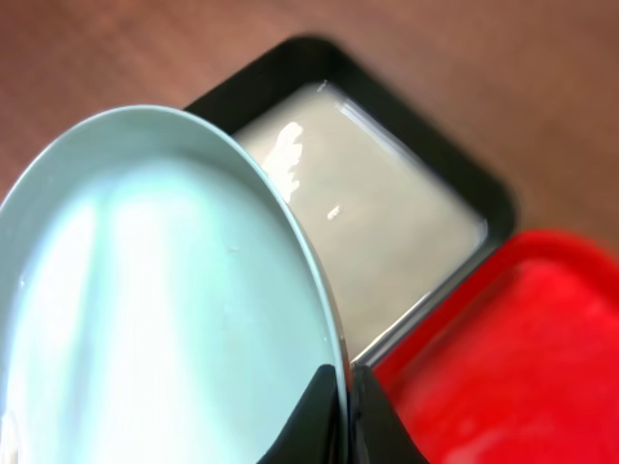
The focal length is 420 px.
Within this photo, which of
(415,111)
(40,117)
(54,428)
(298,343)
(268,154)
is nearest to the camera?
(298,343)

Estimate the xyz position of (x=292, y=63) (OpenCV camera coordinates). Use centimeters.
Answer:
(-1.1, -11.5, 28.6)

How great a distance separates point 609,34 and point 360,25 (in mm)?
189

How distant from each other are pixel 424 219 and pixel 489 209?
1.51 inches

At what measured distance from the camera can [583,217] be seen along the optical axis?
245 millimetres

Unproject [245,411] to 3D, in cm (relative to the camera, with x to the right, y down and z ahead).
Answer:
(-1.7, 4.8, 11.3)

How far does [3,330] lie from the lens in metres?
0.154

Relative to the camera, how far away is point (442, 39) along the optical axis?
1.018ft

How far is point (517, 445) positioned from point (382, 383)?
2.94 inches

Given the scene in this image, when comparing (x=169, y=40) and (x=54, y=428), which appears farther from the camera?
(x=169, y=40)

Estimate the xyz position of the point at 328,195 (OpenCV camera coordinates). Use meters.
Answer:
(0.013, -0.023, 0.267)

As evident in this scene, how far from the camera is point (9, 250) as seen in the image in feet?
0.487

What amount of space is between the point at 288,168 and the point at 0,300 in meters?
0.169

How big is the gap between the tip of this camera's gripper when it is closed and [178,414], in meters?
0.056

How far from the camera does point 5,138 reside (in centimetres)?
31.7

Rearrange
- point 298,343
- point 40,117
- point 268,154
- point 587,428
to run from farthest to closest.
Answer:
point 40,117 > point 268,154 > point 587,428 > point 298,343

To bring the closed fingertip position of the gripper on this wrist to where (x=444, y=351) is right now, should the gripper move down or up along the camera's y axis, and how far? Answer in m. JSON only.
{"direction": "down", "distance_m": 0.031}

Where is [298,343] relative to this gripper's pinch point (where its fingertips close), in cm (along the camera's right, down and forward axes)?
(-1.0, -0.7, 1.1)

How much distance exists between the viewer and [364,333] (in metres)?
0.233

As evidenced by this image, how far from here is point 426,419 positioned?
21.4cm

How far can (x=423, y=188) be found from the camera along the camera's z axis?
260mm

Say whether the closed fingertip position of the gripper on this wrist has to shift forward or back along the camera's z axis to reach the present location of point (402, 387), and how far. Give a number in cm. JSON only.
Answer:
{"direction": "forward", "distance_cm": 12.6}

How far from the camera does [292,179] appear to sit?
274 millimetres

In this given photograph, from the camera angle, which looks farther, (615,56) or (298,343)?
(615,56)

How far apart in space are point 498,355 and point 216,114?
224 mm

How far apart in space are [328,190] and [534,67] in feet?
0.591

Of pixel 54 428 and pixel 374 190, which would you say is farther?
pixel 374 190
